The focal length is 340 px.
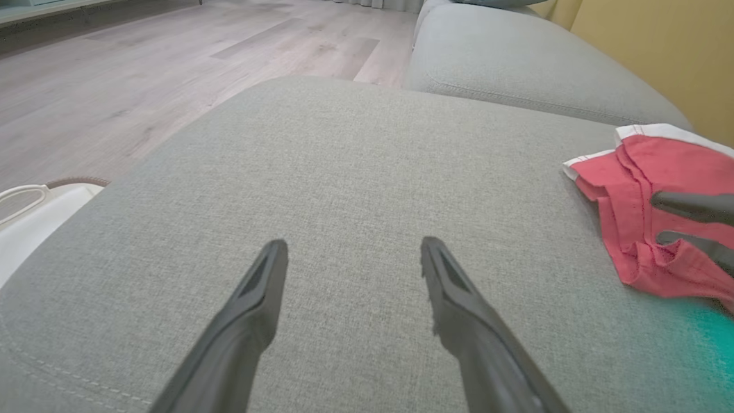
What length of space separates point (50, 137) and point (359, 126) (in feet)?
3.578

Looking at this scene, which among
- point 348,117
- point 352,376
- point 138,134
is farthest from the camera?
point 138,134

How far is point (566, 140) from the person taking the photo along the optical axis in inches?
14.84

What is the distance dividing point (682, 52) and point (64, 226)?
115.5cm

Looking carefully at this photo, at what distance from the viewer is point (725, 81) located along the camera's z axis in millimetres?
651

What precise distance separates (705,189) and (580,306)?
0.132 metres

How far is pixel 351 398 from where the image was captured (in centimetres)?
16.5

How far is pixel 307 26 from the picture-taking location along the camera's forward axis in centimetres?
238.8

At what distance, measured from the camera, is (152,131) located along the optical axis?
103.4 centimetres

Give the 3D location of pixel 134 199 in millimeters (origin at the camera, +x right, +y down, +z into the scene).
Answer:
(-180, -6, 253)

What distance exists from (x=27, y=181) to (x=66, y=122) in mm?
335

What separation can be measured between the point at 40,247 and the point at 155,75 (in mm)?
1455

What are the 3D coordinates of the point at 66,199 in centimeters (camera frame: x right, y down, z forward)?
(-52.5, -1.2, 55.6)

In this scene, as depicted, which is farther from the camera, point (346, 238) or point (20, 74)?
point (20, 74)

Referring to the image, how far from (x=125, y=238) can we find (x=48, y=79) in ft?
5.210

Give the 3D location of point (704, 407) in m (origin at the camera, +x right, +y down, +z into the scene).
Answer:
(0.180, 0.107, 0.173)

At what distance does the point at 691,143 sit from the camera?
270 mm

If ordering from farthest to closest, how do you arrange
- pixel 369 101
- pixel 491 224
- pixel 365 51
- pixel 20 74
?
pixel 365 51, pixel 20 74, pixel 369 101, pixel 491 224

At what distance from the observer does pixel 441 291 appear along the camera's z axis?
82 millimetres

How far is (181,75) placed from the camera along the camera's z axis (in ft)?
4.662

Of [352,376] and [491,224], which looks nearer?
[352,376]

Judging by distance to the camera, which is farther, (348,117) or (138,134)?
(138,134)

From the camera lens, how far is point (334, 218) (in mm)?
243
